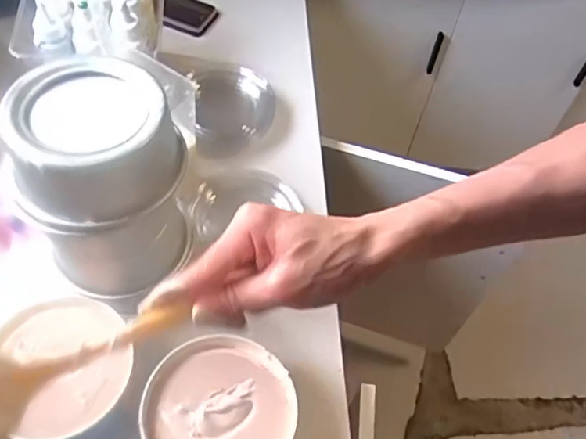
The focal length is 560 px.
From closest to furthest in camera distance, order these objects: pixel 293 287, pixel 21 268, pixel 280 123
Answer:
pixel 293 287, pixel 21 268, pixel 280 123

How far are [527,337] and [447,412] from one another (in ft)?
0.93

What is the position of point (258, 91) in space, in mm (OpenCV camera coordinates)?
(-55, -202, 884)

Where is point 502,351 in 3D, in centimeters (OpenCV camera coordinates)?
(54.3, 34.3, 144.5)

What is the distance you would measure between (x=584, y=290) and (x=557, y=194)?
3.599 ft

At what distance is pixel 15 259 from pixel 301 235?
1.701 ft

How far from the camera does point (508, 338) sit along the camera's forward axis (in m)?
1.42

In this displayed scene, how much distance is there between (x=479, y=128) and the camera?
1621 mm

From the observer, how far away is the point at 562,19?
53.02 inches

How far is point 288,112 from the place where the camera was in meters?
0.88

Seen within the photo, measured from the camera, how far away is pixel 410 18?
133.7 centimetres

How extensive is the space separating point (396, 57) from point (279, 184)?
0.79 metres

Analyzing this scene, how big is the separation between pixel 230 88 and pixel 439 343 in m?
0.90

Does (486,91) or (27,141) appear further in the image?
(486,91)

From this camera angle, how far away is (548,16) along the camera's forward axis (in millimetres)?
1338

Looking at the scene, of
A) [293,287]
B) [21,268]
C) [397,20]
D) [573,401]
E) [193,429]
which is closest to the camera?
[293,287]

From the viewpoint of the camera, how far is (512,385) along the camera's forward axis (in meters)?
1.49

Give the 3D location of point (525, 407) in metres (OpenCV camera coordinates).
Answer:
(0.611, 0.494, 1.465)

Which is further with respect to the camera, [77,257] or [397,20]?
[397,20]

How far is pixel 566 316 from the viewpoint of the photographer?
137.6 cm

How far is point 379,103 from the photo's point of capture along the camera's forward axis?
61.08 inches

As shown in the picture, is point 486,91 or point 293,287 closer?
point 293,287

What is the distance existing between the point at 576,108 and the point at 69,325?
1497 millimetres
